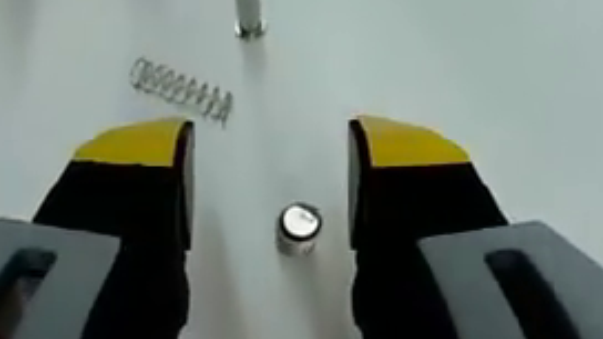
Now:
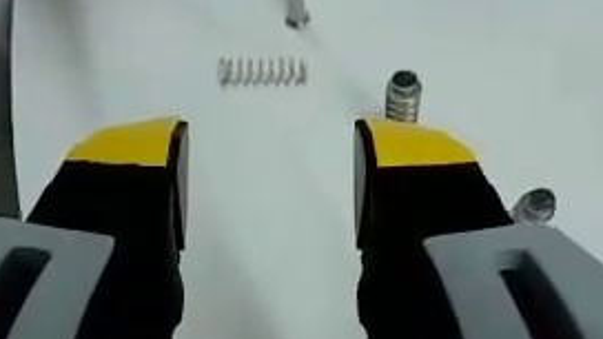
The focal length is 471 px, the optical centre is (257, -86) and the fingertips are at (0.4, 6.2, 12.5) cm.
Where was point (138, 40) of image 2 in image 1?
[78, 4]
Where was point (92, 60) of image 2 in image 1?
[36, 8]
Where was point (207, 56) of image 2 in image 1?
[130, 51]
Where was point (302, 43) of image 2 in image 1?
[242, 63]
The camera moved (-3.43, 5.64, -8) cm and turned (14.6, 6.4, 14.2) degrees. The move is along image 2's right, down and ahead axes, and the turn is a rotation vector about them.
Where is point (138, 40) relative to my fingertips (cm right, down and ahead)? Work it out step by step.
Same point in image 1: (78, 4)
Lens distortion: large, but it mostly cancels out here
Without the rotation = (78, 4) rotated by (-14.6, -6.4, -14.2) degrees = (41, 202)
Shift in y = 202 - 40 = 162 px
Pixels from centre = 202 - (-86) = 288 px
Depth = (focal length * move down - pixels from centre * move ahead) / shift = (471 * 5.64 - 288 * (-8)) / 162 = (2656.44 - (-2304)) / 162 = 4960.44 / 162 = 30.6 cm
Right of the camera: about -8.1 cm
Down from the camera: about 8.6 cm
From the fingertips = (right, down, depth) - fingertips = (-8.1, 8.6, 30.6) - (0.4, 6.2, 12.5) = (-8.5, 2.4, 18.1) cm
Would the fingertips close on that exact spot? no
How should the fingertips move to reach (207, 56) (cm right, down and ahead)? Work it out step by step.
Same point in image 1: (130, 51)
Lens distortion: small
Without the rotation = (130, 51) rotated by (-14.6, -6.4, -14.2) degrees = (112, 243)
Shift in y = 243 - 56 = 187 px
Pixels from centre = 243 - (-86) = 329 px
Depth = (focal length * move down - pixels from centre * move ahead) / shift = (471 * 5.64 - 329 * (-8)) / 187 = (2656.44 - (-2632)) / 187 = 5288.44 / 187 = 28.3 cm
Right of the camera: about -3.1 cm
Down from the camera: about 8.9 cm
From the fingertips = (right, down, depth) - fingertips = (-3.1, 8.9, 28.3) - (0.4, 6.2, 12.5) = (-3.5, 2.7, 15.8) cm
Would the fingertips close on that exact spot? no
